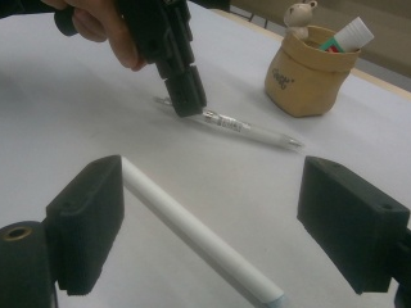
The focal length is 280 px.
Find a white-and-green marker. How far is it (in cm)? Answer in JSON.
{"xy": [348, 35], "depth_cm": 26.7}
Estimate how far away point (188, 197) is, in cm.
21.3
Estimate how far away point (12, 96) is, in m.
0.278
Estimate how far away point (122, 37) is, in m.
0.220
